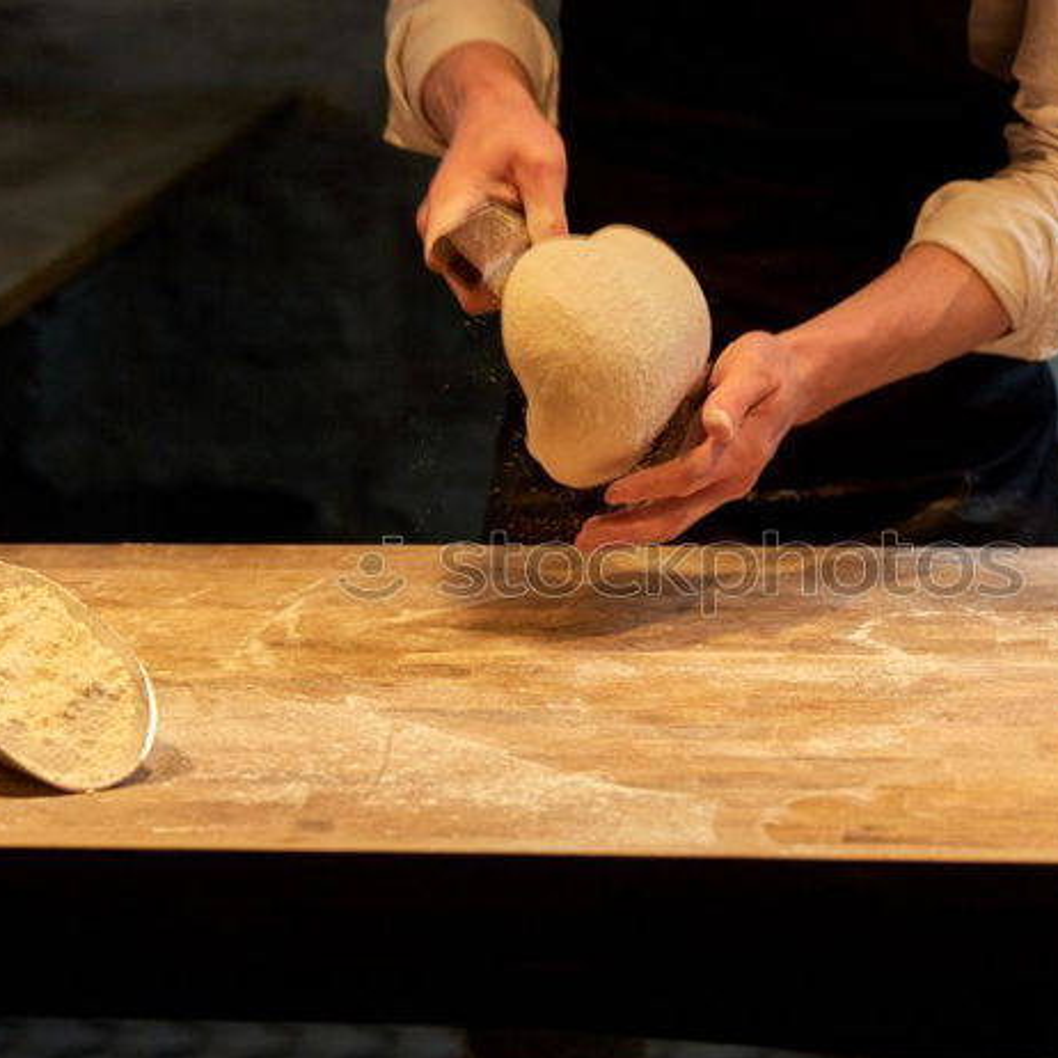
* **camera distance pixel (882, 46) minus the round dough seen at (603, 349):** 0.31 meters
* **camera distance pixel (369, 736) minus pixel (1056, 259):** -0.33 meters
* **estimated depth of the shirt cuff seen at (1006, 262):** 2.02 meters
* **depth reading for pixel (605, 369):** 1.82 meters
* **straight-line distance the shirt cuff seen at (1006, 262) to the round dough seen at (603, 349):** 0.33 meters
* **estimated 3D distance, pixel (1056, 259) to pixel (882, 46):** 0.20 meters
